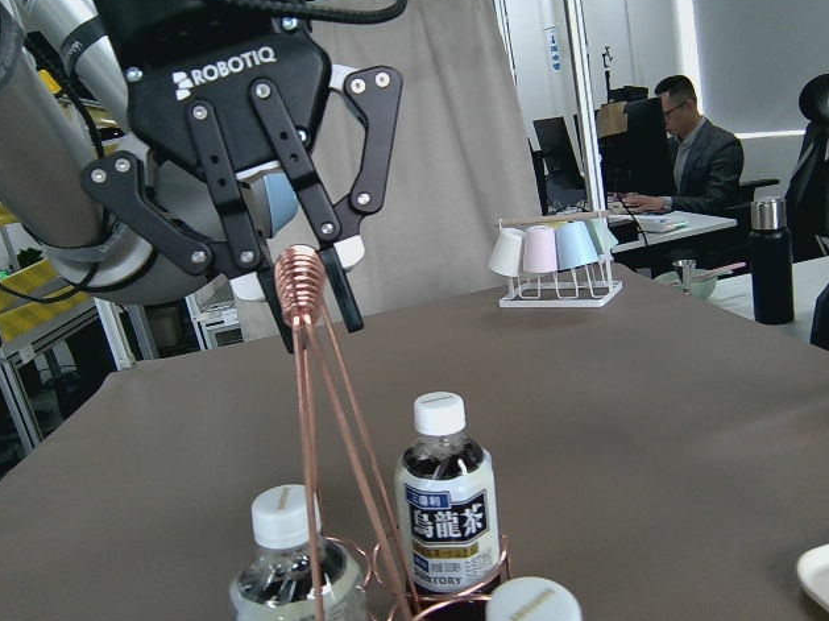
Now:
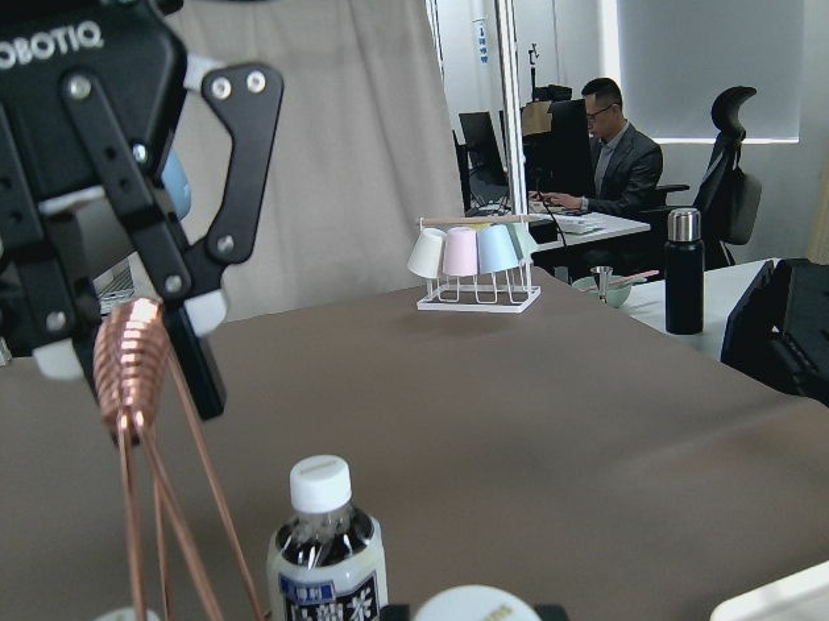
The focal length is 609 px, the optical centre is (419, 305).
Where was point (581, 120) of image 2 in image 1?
[658, 119]
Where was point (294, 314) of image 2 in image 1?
[383, 316]
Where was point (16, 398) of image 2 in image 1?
[143, 394]
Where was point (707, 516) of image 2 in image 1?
[794, 479]
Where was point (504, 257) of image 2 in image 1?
[583, 253]
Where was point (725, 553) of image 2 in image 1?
[812, 511]
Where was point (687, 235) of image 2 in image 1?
[772, 223]
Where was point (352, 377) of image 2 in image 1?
[441, 368]
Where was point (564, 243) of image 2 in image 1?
[646, 242]
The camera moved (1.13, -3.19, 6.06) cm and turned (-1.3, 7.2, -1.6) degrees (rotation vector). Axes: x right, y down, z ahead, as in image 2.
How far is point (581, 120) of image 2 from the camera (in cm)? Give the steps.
In image 1: (658, 119)
Lens distortion: small
Without the rotation = (658, 119) rotated by (1.3, -7.2, 1.6) degrees = (580, 117)
Disparity in y = 117 - 120 = -3 px, too small to triangulate
Depth by eye ~ 207.3 cm
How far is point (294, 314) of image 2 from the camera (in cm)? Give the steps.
In image 1: (383, 316)
Lens distortion: small
Without the rotation = (383, 316) rotated by (1.3, -7.2, 1.6) degrees = (305, 300)
Disparity in y = 300 - 314 = -14 px
Pixels from centre = 300 - 305 = -5 px
Depth = (focal length * move down - pixels from centre * move ahead) / disparity = (609 * (-3.19) - (-5) * 6.06) / (-14) = (-1942.71 - (-30.3)) / (-14) = -1912.41 / (-14) = 136.6 cm
